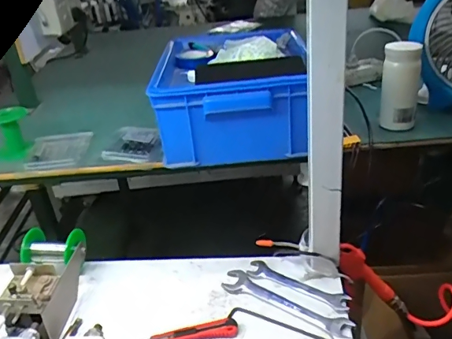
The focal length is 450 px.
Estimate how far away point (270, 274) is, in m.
0.636
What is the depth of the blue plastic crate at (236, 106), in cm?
77.7
